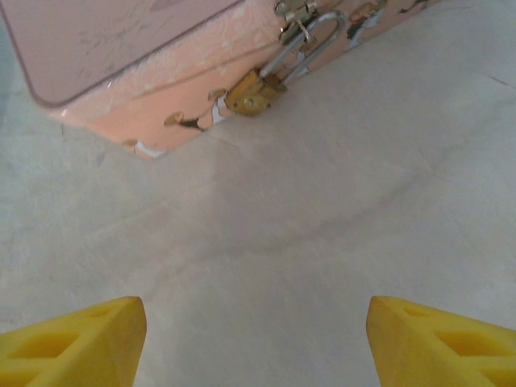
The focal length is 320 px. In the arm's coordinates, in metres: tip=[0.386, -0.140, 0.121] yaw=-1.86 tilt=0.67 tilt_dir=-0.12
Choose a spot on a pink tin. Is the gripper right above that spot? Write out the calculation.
Pink tin: pixel (121, 48)
Spot straight below the gripper: (277, 285)
Error right in the picture ≈ -0.059 m
Error up in the picture ≈ 0.103 m
Picture right, in the arm's axes = (cos(yaw), sin(yaw)) = (cos(-1.86), sin(-1.86)) = (-0.285, -0.958)
Picture up, in the arm's axes = (-sin(yaw), cos(yaw)) = (0.958, -0.285)
Move = error right × picture right + error up × picture up = -0.059 × (-0.285, -0.958) + 0.103 × (0.958, -0.285) = (0.115, 0.027) m
Goal = tip + move = (0.386, -0.140) + (0.115, 0.027) = (0.501, -0.113) m
Distance to move = √(0.115² + 0.027²) = 0.118 m
Lined up (within 0.02 m)? 0.118 ≥ 0.02, so no
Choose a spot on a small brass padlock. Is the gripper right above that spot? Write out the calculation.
Small brass padlock: pixel (254, 90)
Spot straight below the gripper: (277, 285)
Error right in the picture ≈ -0.007 m
Error up in the picture ≈ 0.105 m
Picture right, in the arm's axes = (cos(yaw), sin(yaw)) = (cos(-1.86), sin(-1.86)) = (-0.285, -0.958)
Picture up, in the arm's axes = (-sin(yaw), cos(yaw)) = (0.958, -0.285)
Move = error right × picture right + error up × picture up = -0.007 × (-0.285, -0.958) + 0.105 × (0.958, -0.285) = (0.103, -0.023) m
Goal = tip + move = (0.386, -0.140) + (0.103, -0.023) = (0.489, -0.163) m
Distance to move = √(0.103² + (-0.023)²) = 0.106 m
Lined up (within 0.02 m)? 0.106 ≥ 0.02, so no
